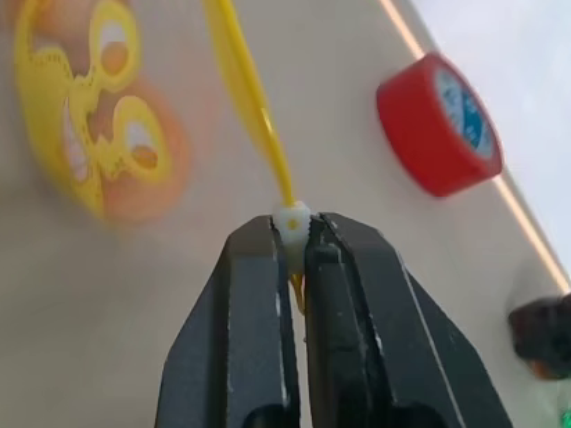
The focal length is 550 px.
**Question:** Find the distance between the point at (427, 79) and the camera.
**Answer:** Roughly 40.9 cm.

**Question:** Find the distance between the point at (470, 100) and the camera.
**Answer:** Roughly 46.6 cm.

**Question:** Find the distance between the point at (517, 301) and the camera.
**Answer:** Roughly 47.0 cm.

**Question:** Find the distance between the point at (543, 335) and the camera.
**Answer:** Roughly 41.4 cm.

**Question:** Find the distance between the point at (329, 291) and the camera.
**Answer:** Roughly 7.3 cm.

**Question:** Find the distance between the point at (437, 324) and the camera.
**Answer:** Roughly 6.8 cm.

